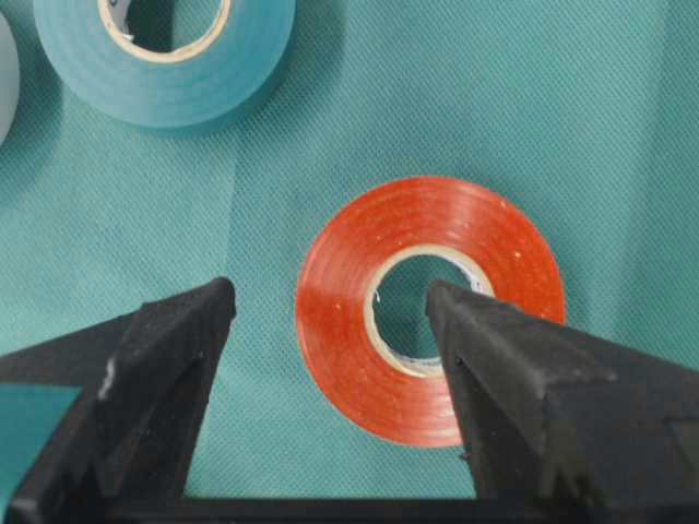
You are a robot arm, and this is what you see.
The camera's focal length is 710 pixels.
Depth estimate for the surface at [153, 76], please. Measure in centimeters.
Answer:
19.5 centimeters
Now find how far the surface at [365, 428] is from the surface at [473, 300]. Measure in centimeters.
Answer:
7.6 centimeters
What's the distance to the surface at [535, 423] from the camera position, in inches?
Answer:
3.7 inches
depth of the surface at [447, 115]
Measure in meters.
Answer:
0.214 meters
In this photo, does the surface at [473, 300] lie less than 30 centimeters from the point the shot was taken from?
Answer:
Yes
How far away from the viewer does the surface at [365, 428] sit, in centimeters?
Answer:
19.6 centimeters
